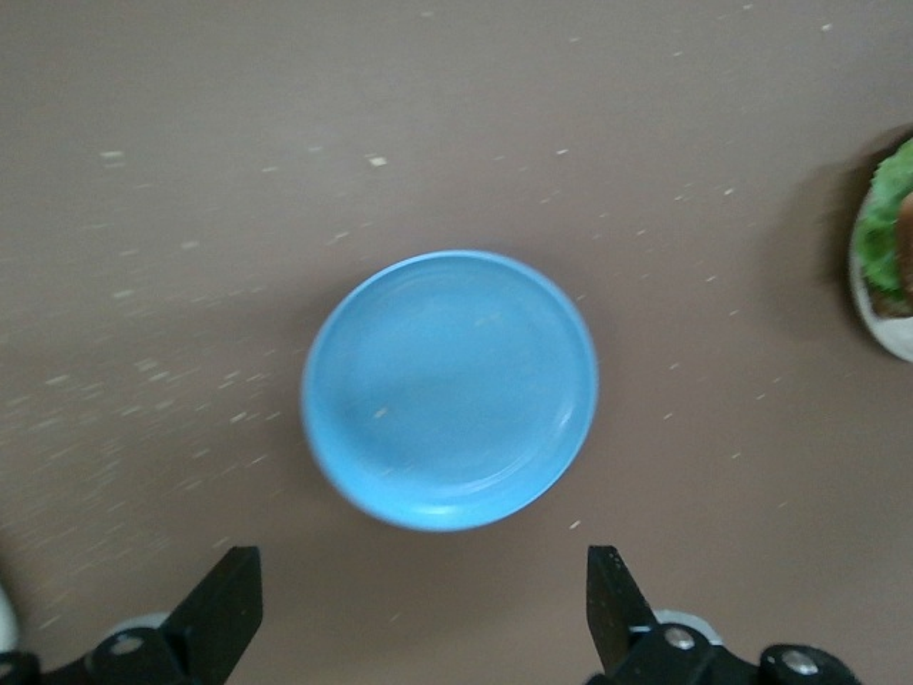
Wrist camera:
From the end effector fingertips to the blue plate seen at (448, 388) it is 22.8 cm.
From the end effector fingertips to the lettuce it is 40.8 cm.
